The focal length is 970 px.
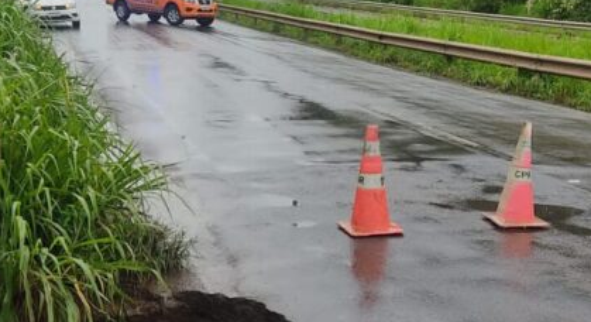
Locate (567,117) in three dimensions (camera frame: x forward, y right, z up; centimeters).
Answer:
(1436, 411, 66)

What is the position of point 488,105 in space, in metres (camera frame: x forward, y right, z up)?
(15.69, 3.17, 0.92)

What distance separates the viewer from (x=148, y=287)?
19.1 ft

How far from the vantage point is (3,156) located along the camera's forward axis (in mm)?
5498

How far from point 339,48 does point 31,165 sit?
23.4 meters

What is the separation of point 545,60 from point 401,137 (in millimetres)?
6032

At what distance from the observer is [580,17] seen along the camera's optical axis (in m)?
43.3

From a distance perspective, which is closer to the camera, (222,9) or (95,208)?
(95,208)

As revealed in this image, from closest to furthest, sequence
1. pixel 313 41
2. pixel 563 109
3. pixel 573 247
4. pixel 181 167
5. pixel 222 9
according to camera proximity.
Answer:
pixel 573 247, pixel 181 167, pixel 563 109, pixel 313 41, pixel 222 9

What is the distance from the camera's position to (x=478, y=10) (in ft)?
177

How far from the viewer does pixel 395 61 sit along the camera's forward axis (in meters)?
24.0

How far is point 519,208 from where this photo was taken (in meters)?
7.42

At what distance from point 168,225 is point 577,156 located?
5.54 m

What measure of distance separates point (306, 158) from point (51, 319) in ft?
18.7

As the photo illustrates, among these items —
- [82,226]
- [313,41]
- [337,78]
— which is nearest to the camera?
[82,226]

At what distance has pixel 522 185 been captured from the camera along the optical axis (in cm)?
746

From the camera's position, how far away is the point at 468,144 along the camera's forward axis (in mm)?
11328

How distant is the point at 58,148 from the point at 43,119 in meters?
0.22

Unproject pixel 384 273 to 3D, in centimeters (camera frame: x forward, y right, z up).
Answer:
(622, 57, -73)

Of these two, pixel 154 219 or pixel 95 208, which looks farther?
pixel 154 219

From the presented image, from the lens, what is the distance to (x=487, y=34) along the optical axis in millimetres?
22857

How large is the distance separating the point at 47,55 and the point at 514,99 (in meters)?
9.79

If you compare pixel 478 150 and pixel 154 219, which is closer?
pixel 154 219
